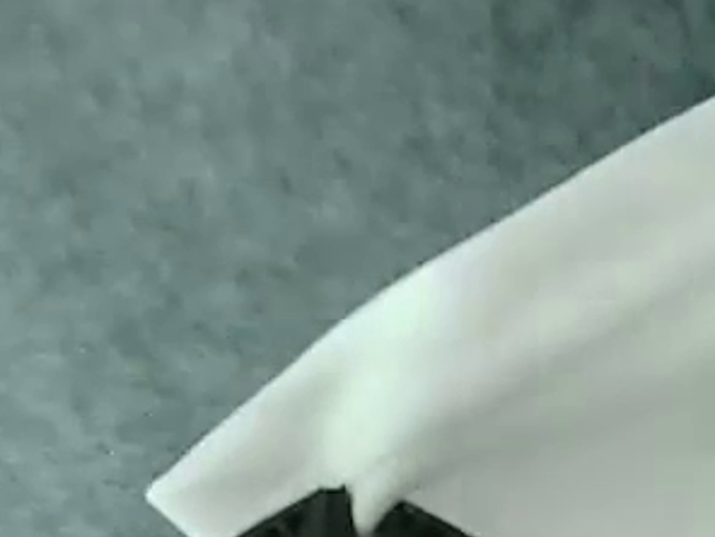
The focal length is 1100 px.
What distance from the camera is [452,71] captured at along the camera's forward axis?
0.247m

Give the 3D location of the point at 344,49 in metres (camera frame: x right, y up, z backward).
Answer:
(-0.003, 0.050, -0.253)

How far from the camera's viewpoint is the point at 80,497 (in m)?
0.248

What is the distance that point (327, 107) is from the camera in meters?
0.253

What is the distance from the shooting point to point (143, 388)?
0.252 meters

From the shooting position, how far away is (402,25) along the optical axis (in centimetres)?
25.0

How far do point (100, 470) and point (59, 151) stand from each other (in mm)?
76

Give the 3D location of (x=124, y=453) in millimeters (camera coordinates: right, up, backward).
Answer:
(-53, -42, -250)

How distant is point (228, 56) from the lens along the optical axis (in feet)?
0.850

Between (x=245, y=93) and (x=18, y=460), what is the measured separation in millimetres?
99

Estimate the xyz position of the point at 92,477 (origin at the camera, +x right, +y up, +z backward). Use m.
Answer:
(-0.060, -0.047, -0.249)

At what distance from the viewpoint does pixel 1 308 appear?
26.0 centimetres

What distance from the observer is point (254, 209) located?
25.4cm

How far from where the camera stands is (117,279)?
0.843ft
